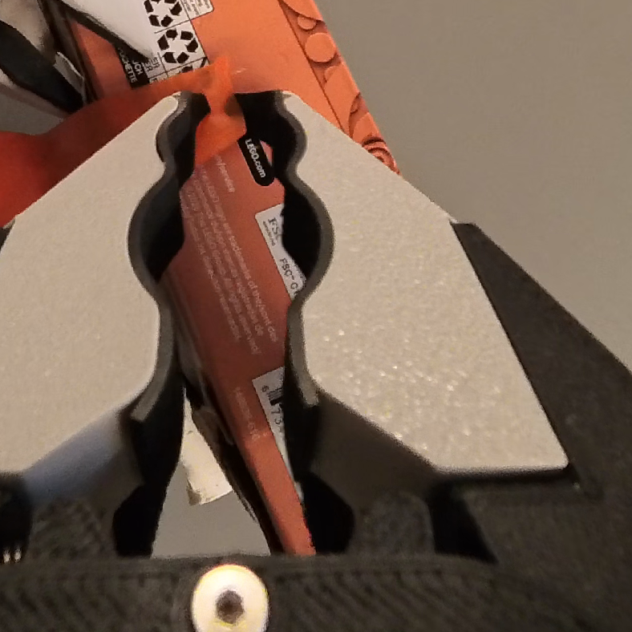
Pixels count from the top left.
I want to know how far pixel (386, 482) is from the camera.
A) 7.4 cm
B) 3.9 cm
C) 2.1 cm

A) 7.4 cm

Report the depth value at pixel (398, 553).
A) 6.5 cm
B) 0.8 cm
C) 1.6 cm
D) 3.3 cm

A) 6.5 cm

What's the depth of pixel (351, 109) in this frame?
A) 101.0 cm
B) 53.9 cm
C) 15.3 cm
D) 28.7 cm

C) 15.3 cm

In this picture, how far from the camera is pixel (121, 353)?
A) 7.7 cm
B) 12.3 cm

A) 7.7 cm

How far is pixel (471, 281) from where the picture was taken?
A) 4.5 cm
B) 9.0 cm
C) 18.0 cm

B) 9.0 cm

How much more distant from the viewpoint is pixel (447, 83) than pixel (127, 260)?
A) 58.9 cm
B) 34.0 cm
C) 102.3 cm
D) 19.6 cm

B) 34.0 cm

